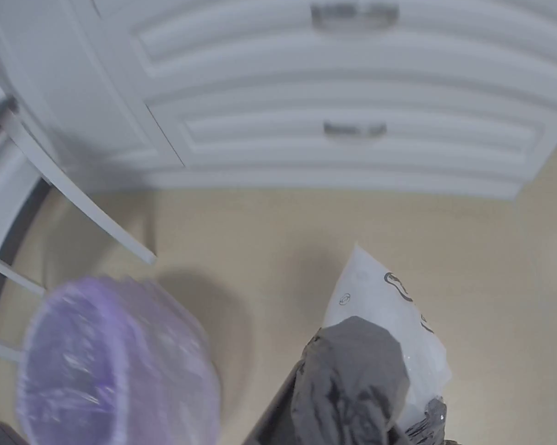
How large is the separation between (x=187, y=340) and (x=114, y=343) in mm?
72

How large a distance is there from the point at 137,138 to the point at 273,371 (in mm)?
574

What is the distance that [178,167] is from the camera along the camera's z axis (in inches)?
23.25

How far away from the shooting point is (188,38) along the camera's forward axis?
1.010ft

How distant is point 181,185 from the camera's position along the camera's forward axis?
660mm

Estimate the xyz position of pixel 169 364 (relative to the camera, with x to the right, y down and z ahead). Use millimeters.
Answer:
(-107, 130, 196)

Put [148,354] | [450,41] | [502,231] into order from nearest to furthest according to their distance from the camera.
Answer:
[148,354]
[450,41]
[502,231]

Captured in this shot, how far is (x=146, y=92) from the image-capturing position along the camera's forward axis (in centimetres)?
40.6

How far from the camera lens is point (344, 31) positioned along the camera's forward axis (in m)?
0.26

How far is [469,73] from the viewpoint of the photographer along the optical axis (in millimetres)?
236

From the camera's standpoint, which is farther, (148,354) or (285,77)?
(285,77)

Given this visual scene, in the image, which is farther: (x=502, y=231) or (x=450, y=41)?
(x=502, y=231)

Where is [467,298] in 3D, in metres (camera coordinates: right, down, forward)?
(0.332, 0.136, 0.328)

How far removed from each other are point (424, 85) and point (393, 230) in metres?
0.28

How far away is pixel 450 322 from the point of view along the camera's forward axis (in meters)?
0.32

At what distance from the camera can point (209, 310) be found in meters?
0.45

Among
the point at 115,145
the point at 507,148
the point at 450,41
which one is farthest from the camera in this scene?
the point at 115,145

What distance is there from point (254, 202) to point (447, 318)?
0.47 m

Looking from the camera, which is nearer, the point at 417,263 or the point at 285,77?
the point at 285,77

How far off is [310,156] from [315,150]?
1.9 cm

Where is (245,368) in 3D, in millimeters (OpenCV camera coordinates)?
(-65, 248, 371)

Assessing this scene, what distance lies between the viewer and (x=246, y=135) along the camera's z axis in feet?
1.50

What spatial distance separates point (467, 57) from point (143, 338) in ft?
1.64
